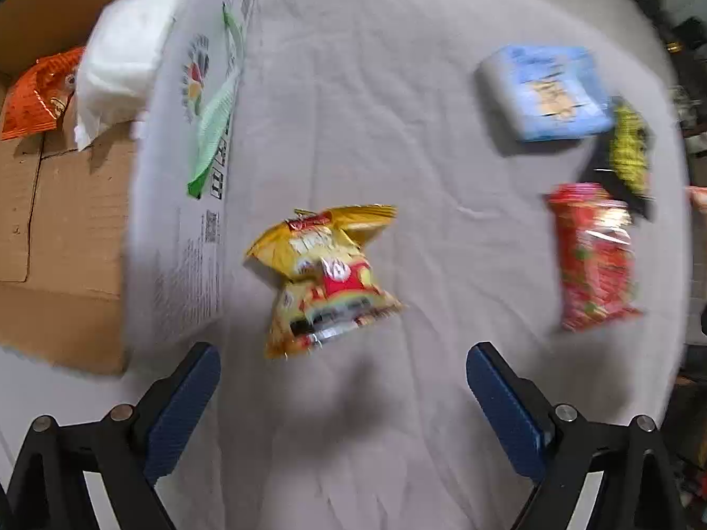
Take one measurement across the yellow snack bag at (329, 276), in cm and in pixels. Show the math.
Physical size ≈ 6.1 cm
Edge pixels: (317, 213), (341, 333)
Size in the image = √((341 − 317)² + (333 − 213)²) = 122 px
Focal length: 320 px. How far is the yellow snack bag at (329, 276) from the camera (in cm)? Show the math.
Distance = focal length × physical size ÷ size in the image = 320 × 6.1 ÷ 122 = 16.0 cm
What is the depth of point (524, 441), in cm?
6.3
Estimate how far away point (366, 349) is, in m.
0.189
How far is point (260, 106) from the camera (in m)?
0.187
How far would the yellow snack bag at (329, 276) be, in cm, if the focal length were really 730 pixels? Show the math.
Distance = focal length × physical size ÷ size in the image = 730 × 6.1 ÷ 122 = 36.5 cm
